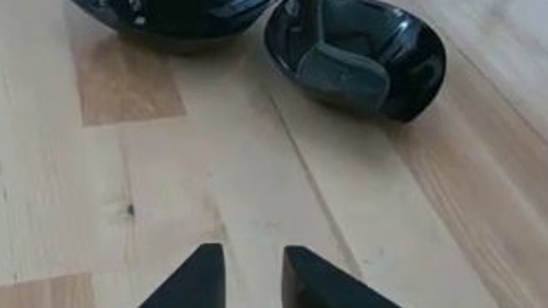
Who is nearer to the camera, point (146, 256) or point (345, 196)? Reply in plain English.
Point (146, 256) and point (345, 196) differ in depth, and the closer of them is point (146, 256).
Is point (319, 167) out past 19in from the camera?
no
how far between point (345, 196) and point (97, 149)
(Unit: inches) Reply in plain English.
The direct distance between point (345, 196) and point (97, 149) works out to 4.1in.
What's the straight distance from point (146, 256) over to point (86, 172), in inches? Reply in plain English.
The real-world distance between point (146, 256) and point (86, 172) is approximately 1.9in.
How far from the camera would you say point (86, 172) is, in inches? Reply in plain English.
Point (86, 172) lies at roughly 8.7in from the camera.
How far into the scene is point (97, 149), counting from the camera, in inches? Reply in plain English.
Point (97, 149) sits 9.1in from the camera.
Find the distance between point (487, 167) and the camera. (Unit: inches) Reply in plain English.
The distance between the camera and point (487, 167) comes out to 10.4in.
